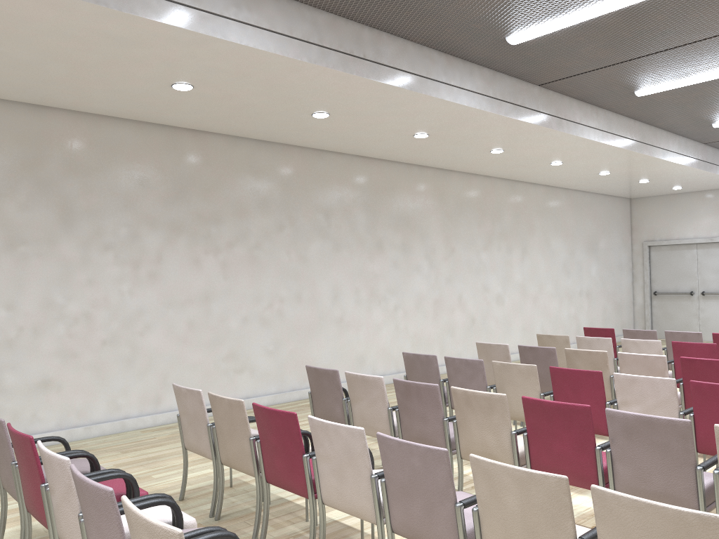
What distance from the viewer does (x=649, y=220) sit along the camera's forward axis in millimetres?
15275

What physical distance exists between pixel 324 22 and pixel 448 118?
232 cm

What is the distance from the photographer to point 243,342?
801cm

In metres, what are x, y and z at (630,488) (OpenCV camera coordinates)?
(1.48, 1.19, 3.41)

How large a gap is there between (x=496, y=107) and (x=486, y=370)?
3.02 metres

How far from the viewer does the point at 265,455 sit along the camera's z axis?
12.5 feet

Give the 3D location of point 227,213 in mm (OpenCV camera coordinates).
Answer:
(-1673, -716, 7910)

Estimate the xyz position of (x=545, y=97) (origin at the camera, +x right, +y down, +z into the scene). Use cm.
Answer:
(235, -218, 788)

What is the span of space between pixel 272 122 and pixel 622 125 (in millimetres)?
5355

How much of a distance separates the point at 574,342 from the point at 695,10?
29.6 feet

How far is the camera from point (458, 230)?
36.1ft

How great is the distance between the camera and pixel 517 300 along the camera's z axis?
12164 mm

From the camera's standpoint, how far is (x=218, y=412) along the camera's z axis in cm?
415

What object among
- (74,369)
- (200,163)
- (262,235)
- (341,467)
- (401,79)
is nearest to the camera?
(341,467)

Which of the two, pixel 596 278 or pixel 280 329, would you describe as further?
pixel 596 278

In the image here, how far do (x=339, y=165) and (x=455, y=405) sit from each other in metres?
5.61

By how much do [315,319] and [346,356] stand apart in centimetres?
80

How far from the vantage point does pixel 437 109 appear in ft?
22.7

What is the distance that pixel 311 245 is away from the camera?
28.9 feet

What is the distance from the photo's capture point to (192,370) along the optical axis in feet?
24.7

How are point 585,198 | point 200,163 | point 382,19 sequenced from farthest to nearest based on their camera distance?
point 585,198, point 200,163, point 382,19

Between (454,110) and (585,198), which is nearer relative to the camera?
(454,110)

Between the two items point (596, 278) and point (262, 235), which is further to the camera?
point (596, 278)
